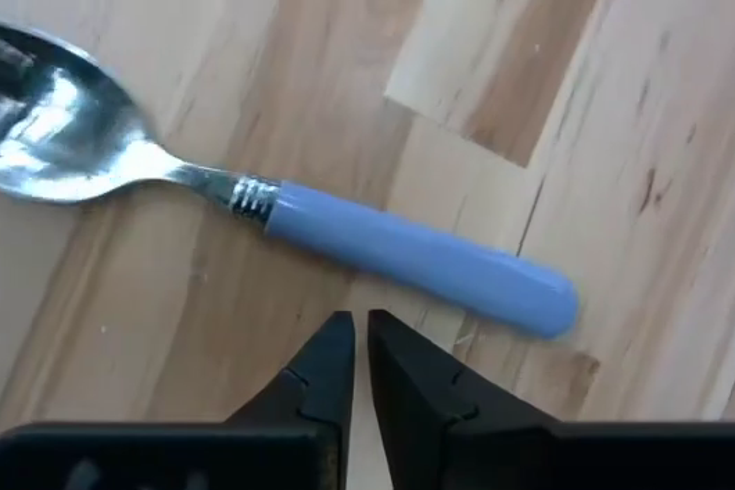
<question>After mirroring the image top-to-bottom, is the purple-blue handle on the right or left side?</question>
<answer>right</answer>
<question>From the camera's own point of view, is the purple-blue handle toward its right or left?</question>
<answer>right</answer>
